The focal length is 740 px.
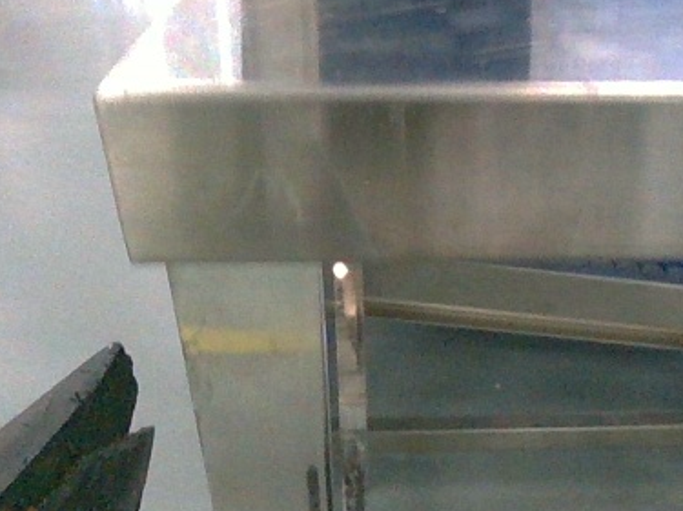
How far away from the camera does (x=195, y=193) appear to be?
0.538 ft

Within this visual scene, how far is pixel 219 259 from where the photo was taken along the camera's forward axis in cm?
17.0

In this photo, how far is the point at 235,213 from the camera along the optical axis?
165mm

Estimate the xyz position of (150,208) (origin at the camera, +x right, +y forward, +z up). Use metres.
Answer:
(-0.043, 0.166, 0.011)

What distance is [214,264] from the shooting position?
18.1 centimetres

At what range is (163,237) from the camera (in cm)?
16.9

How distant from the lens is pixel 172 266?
0.601 feet

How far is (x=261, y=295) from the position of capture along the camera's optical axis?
184 millimetres

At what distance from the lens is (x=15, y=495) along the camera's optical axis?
75 mm

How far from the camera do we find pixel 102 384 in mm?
93
